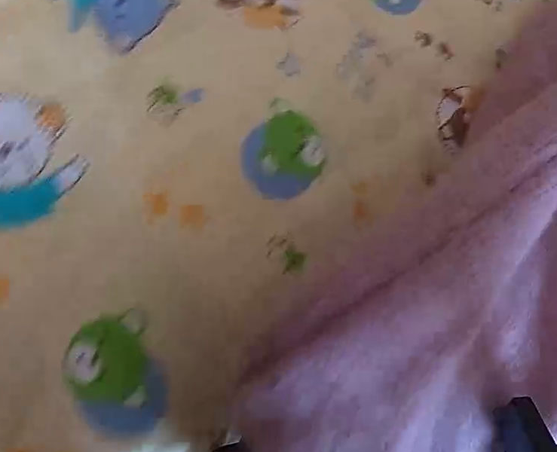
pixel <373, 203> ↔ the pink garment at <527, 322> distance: 6.2cm.
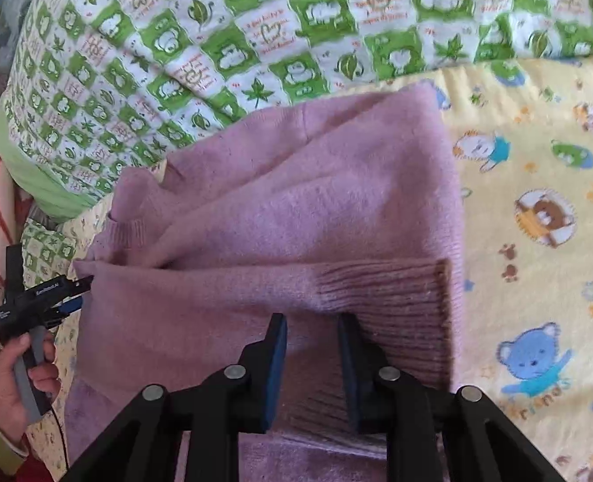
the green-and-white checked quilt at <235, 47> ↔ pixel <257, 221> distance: 14.1cm.
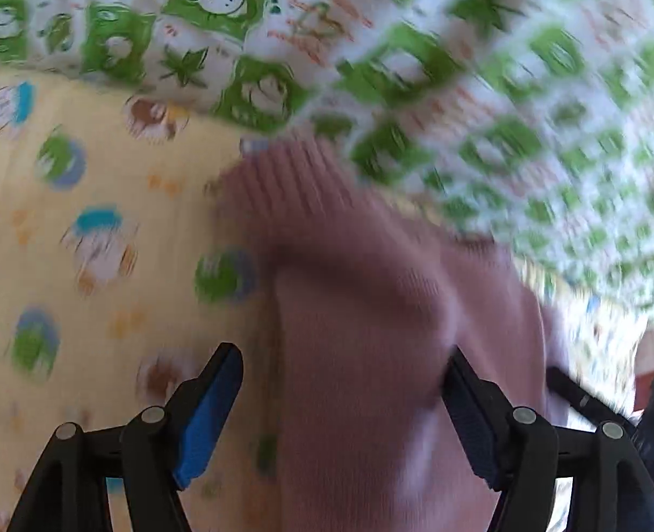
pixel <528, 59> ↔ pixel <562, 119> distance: 4.8cm.
